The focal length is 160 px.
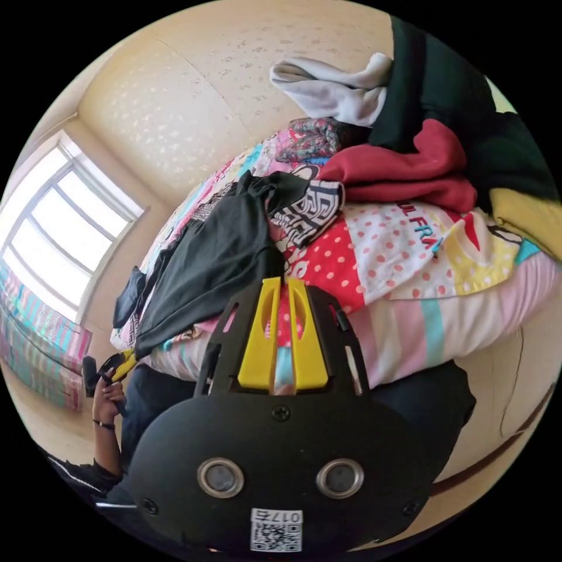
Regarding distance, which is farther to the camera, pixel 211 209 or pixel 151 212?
pixel 151 212

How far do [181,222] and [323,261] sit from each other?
1079 millimetres

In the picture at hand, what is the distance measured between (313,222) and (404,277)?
0.15 m

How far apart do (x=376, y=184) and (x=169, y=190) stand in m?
2.35

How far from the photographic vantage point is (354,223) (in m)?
0.21

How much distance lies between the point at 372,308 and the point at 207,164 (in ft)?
6.59

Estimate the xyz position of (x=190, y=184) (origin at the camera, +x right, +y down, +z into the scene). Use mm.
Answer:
(-1079, -1214, 1547)

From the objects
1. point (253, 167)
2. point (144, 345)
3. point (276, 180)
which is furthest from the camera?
point (253, 167)

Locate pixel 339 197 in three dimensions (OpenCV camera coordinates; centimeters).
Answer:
(8.4, -12.8, 20.7)

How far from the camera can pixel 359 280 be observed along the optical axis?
0.16m

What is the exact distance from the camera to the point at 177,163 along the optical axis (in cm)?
129.8

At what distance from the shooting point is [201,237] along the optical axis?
446 mm

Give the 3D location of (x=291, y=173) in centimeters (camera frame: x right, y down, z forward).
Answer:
(3.3, -35.6, 44.7)

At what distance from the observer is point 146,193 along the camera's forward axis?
146.1 cm

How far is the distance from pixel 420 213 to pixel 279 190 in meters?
0.32

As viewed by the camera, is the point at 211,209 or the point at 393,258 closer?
the point at 393,258

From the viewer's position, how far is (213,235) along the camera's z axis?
0.41 meters

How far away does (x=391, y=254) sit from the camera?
156 millimetres

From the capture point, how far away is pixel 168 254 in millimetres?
577

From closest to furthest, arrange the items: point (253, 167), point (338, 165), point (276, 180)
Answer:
1. point (338, 165)
2. point (276, 180)
3. point (253, 167)

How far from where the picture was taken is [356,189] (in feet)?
0.68

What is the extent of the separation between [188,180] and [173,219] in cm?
72.1

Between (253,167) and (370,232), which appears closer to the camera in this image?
(370,232)
